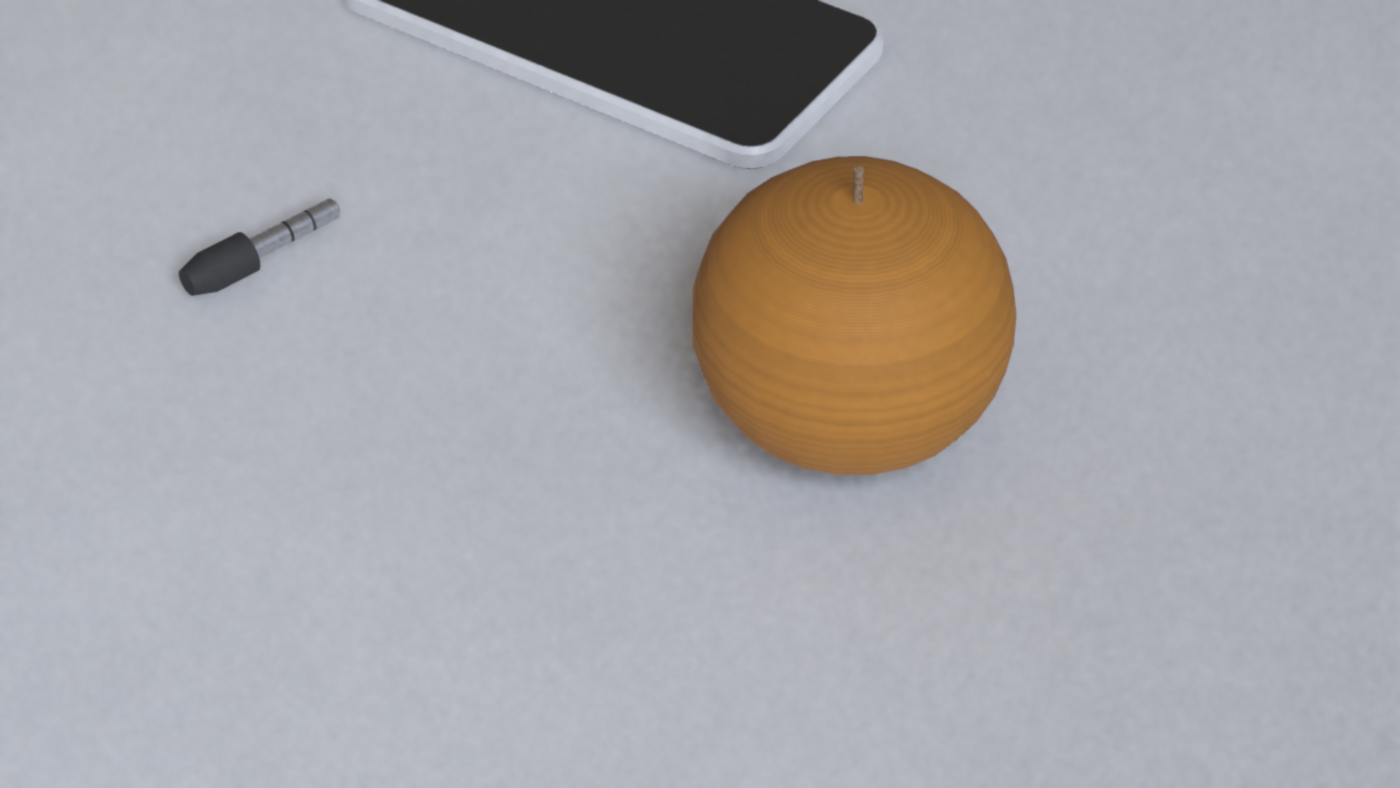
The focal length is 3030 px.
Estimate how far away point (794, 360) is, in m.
0.74
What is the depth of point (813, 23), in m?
0.92
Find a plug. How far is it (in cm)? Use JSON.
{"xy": [248, 252], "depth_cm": 84.2}
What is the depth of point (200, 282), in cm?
83.7
